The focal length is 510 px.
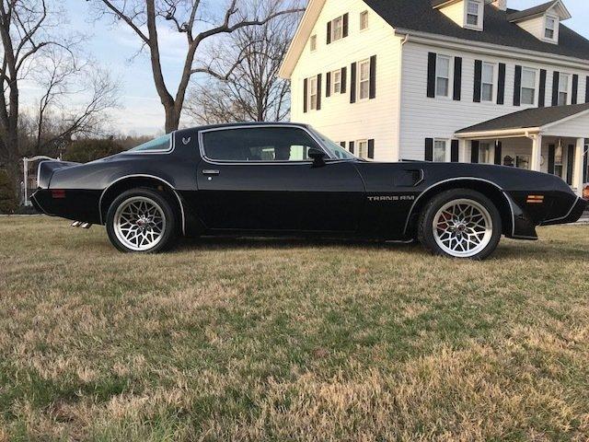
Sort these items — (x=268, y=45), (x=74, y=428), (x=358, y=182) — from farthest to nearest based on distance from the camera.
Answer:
(x=268, y=45)
(x=358, y=182)
(x=74, y=428)

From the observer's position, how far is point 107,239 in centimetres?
648

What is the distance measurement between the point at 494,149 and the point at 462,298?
1716cm

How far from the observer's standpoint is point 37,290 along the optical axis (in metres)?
3.69

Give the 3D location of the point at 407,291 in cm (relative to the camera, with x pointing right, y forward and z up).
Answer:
(82, 372, -51)

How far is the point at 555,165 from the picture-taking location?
20.2 meters

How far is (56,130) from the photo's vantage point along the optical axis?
32812 millimetres

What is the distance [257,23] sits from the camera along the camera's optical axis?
24.7m

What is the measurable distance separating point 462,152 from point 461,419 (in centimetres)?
1783

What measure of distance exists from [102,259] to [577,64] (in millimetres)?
21024

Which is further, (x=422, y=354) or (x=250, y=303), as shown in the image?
(x=250, y=303)

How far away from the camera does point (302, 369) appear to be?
93.0 inches

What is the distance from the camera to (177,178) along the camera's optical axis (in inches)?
205

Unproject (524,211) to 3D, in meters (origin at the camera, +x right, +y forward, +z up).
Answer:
(2.16, 4.82, 0.09)

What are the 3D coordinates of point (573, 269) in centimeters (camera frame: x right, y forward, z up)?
(248, 454, -43)

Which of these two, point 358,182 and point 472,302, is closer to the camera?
point 472,302

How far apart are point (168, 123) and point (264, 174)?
18590 mm

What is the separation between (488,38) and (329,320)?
1866cm

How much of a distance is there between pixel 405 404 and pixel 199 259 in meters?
3.28

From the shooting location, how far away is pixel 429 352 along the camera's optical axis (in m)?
2.56

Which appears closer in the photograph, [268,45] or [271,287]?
[271,287]

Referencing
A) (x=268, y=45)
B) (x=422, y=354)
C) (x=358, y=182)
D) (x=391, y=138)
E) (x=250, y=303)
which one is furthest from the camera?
(x=268, y=45)

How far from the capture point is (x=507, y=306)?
337 centimetres
